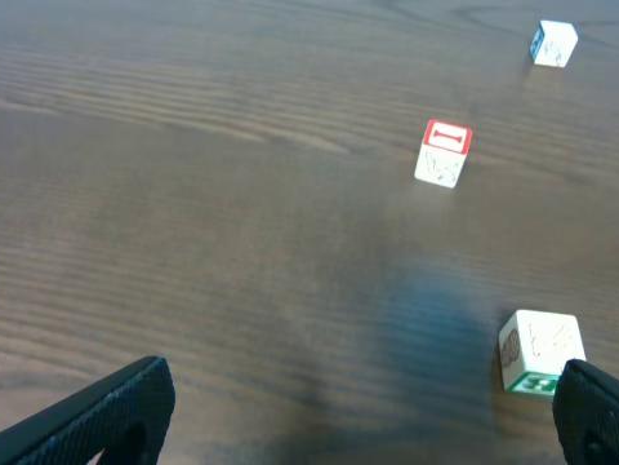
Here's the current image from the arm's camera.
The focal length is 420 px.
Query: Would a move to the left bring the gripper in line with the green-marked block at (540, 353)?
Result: nope
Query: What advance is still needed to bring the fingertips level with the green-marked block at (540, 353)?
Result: About 0.077 m, forward only.
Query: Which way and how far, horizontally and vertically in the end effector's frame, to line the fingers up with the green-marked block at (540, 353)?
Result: Shift 0.084 m to the right and 0.062 m down.
